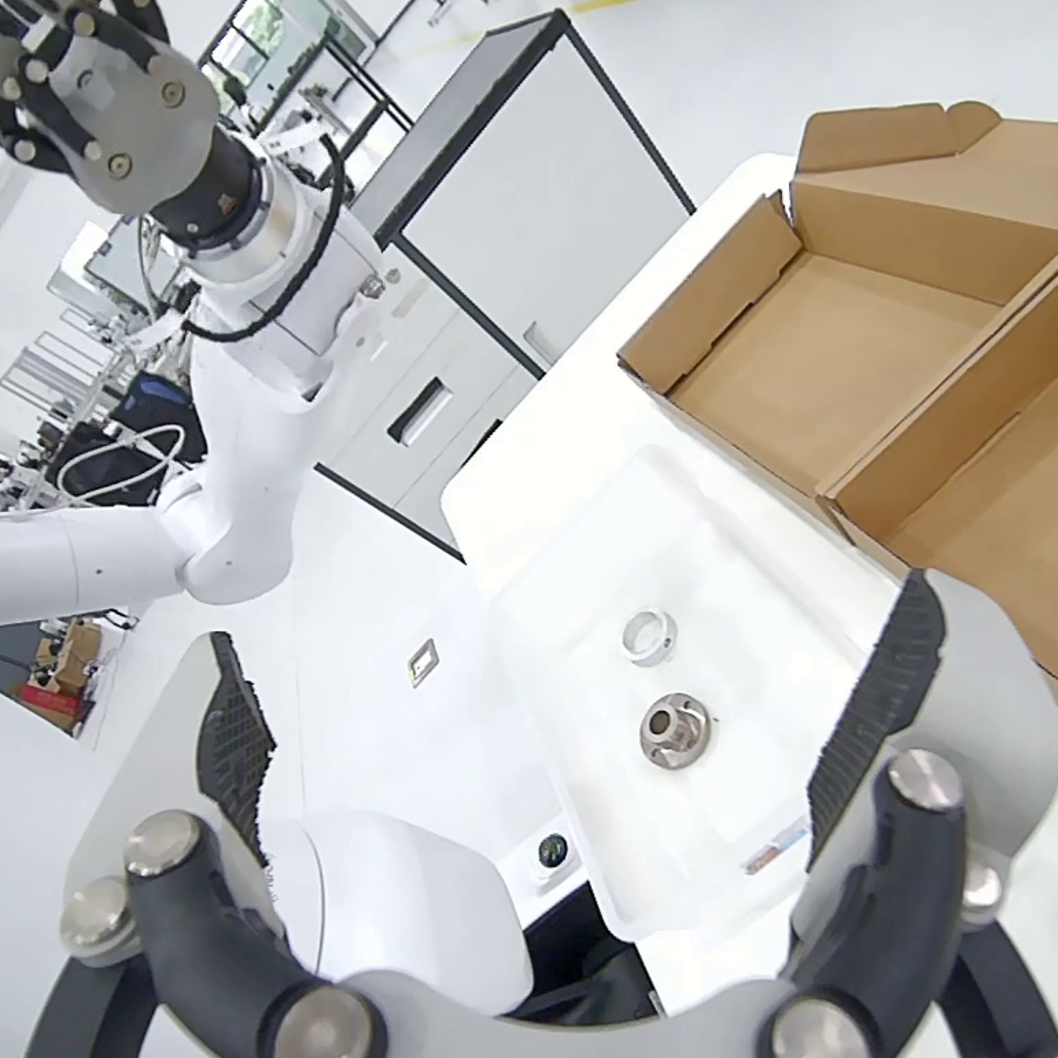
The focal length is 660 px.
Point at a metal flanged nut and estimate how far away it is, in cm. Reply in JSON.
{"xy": [677, 723], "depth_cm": 46.4}
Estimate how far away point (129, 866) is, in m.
0.073
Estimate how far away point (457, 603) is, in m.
2.132
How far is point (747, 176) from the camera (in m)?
0.772
